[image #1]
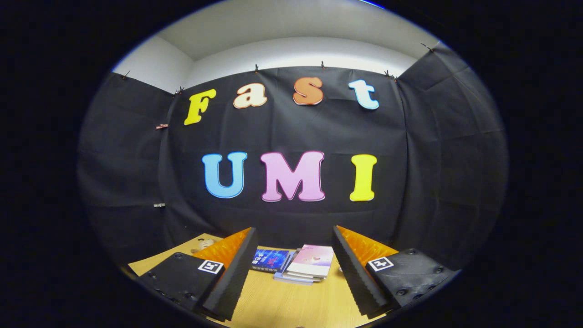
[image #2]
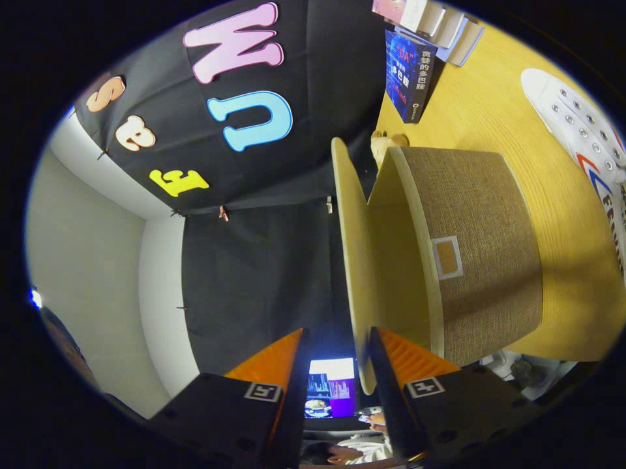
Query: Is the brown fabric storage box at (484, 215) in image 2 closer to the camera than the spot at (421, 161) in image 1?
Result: Yes
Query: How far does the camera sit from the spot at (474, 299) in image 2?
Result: 14.3 cm
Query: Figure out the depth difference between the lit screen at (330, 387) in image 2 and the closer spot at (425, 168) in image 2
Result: 61.4 cm
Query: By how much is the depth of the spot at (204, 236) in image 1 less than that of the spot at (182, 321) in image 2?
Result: 29.5 cm
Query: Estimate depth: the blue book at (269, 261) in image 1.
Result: 52.7 cm
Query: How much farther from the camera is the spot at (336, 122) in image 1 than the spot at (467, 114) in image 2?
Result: 61.2 cm
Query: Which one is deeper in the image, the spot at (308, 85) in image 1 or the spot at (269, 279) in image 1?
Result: The spot at (308, 85) in image 1
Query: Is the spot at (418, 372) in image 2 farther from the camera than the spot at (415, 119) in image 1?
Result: No
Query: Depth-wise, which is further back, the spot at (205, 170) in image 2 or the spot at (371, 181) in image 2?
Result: The spot at (371, 181) in image 2
